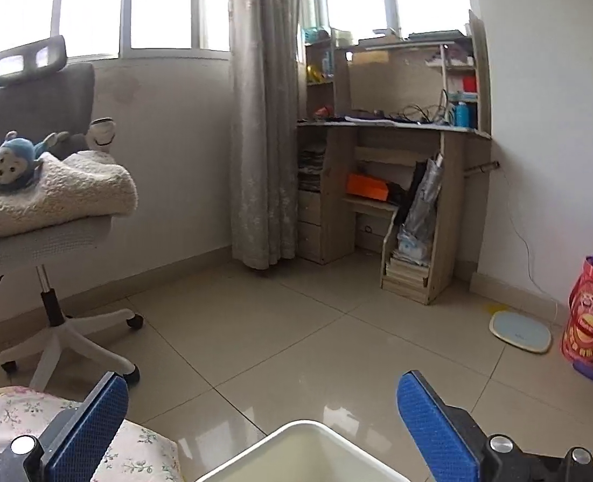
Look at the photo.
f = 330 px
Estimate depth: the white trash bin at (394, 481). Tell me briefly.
0.32 meters from the camera.

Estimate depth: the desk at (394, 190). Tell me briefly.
1.57 meters from the camera.

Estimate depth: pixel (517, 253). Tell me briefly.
1.19 meters from the camera.

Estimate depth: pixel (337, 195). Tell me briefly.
1.67 meters from the camera.

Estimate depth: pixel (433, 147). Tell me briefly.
1.41 meters from the camera.

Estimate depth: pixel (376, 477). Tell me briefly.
0.34 meters from the camera.

